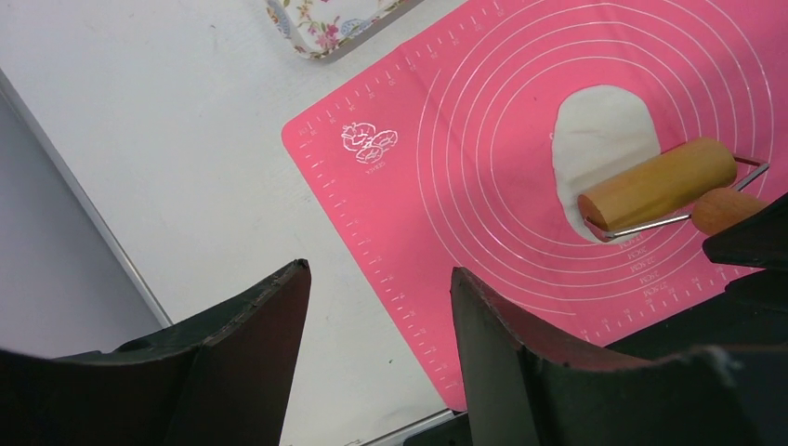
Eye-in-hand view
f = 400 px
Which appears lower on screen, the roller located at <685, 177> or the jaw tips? The jaw tips
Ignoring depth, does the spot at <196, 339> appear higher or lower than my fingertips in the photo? Lower
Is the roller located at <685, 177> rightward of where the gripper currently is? Yep
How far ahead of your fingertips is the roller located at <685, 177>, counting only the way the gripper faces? 4.4 inches
